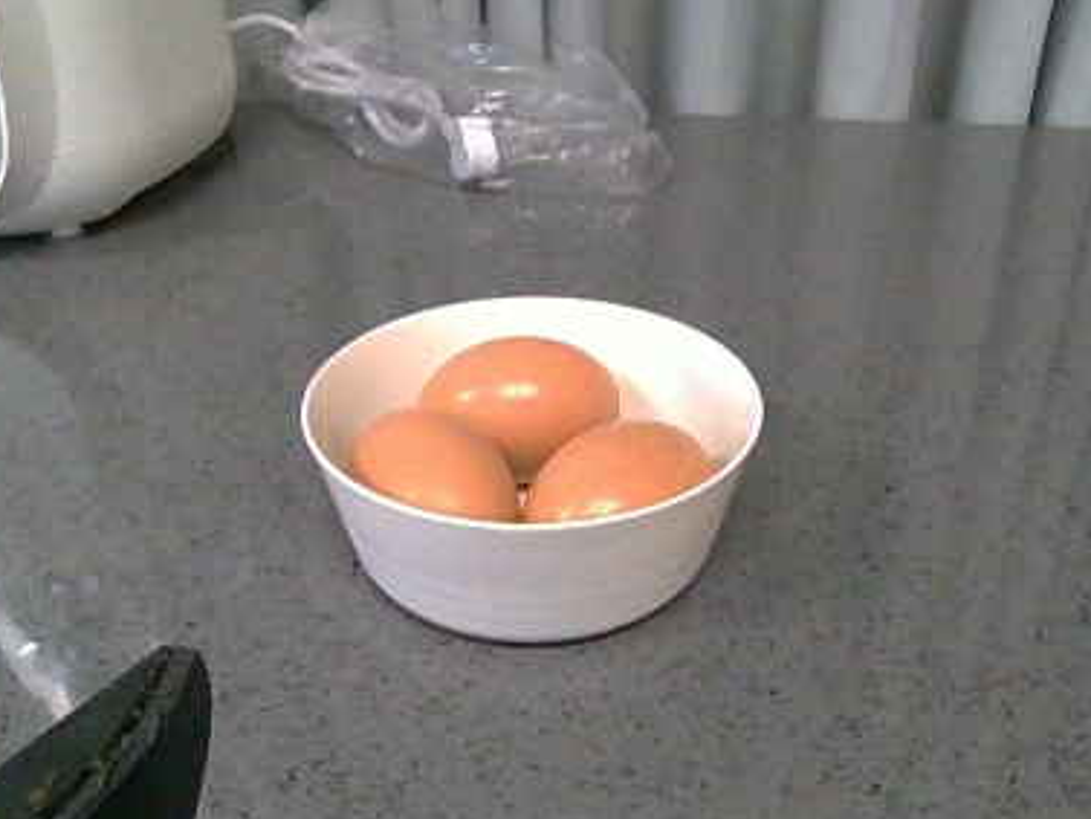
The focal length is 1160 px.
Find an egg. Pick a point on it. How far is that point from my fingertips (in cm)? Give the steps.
Where the fingertips would meet: at (654, 687), depth ≈ 10.0 cm
Egg: at (629, 464), depth ≈ 27.9 cm
Ahead = object depth - fingertip depth = 27.9 - 10.0 = 17.9 cm
Right of the fingertips ≈ 0.8 cm
Down from the fingertips ≈ -1.4 cm
Straight-line distance = sqrt(ahead^2 + right^2 + down^2) = sqrt(17.9^2 + 0.8^2 + (-1.4)^2) = 18.0 cm
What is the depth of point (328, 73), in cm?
67.3
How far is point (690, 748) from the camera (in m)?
0.26
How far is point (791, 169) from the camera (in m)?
0.61
